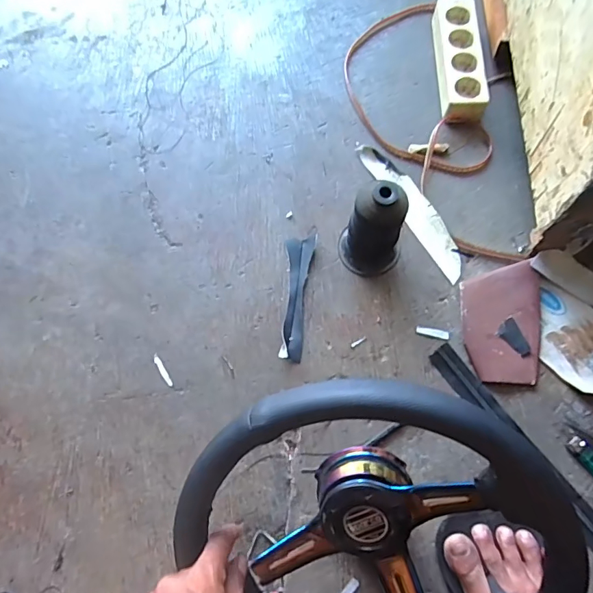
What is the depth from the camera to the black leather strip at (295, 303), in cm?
56.6
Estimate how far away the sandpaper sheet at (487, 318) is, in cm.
54.1
